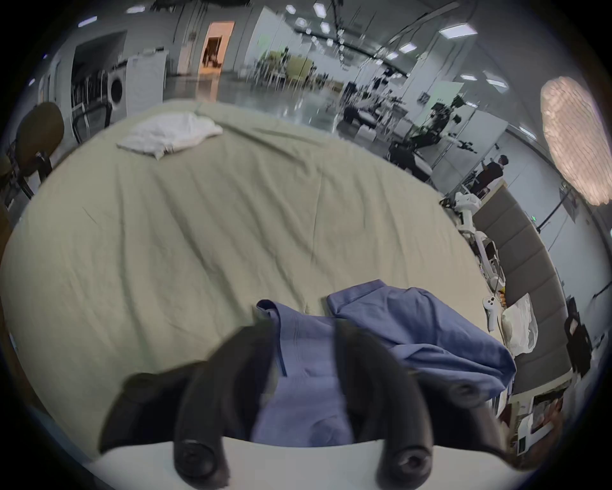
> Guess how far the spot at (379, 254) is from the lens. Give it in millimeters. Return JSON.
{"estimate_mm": 328}
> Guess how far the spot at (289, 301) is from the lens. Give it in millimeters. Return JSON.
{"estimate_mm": 219}
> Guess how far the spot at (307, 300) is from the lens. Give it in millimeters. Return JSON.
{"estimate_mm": 228}
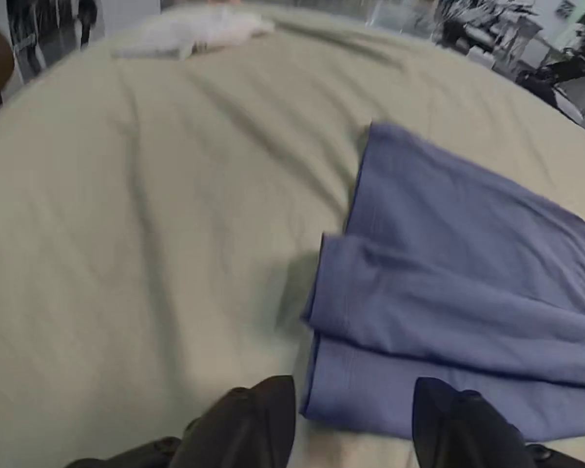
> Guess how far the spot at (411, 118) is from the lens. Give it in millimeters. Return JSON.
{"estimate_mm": 268}
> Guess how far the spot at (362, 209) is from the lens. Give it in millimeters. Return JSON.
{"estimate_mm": 179}
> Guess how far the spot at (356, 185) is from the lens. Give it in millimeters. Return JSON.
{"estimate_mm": 195}
